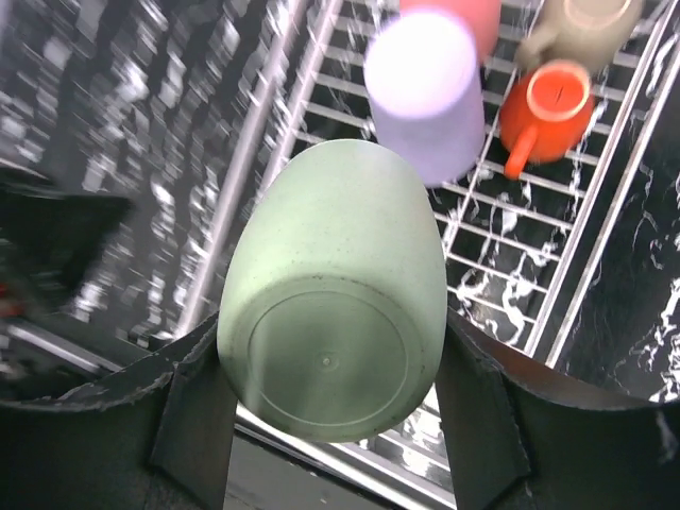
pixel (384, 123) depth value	251 mm
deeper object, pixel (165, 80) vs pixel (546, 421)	Pixel (165, 80)
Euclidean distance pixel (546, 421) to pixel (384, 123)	218 mm
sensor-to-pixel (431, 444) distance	390 mm
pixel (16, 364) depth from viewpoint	510 mm
